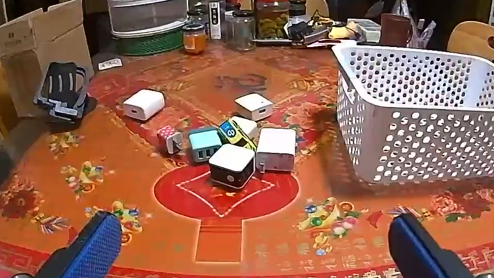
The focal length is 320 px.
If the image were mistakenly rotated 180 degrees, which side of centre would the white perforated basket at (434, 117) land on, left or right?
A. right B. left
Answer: B
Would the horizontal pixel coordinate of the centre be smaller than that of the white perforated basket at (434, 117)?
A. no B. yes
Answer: B
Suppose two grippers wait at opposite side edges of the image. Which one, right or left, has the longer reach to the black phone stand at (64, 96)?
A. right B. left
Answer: A
